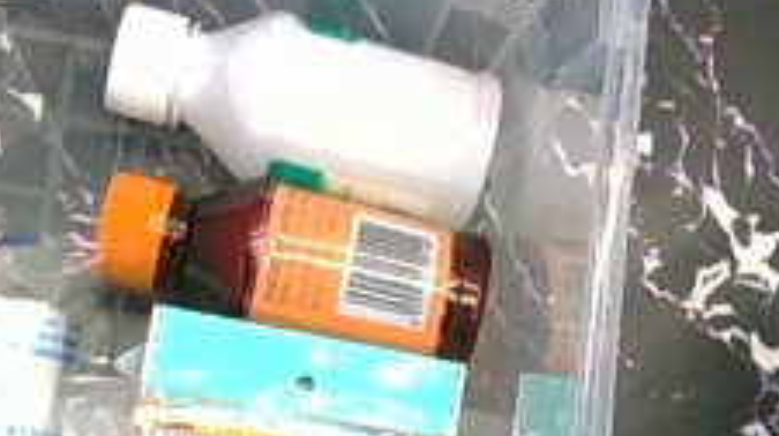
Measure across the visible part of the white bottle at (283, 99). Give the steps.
True span ≈ 10.0 cm
Edges: (110, 59), (491, 148)
Span in the image = √((491 - 110)² + (148 - 59)²) = 391 px
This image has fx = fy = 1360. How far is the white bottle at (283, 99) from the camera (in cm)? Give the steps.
Depth = focal length · true span / span in the image = 1360 · 10.0 / 391 = 34.8 cm
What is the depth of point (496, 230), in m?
0.365
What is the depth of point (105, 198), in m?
0.341
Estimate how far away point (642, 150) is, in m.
0.422
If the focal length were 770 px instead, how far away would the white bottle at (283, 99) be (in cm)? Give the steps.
Depth = focal length · true span / span in the image = 770 · 10.0 / 391 = 19.7 cm
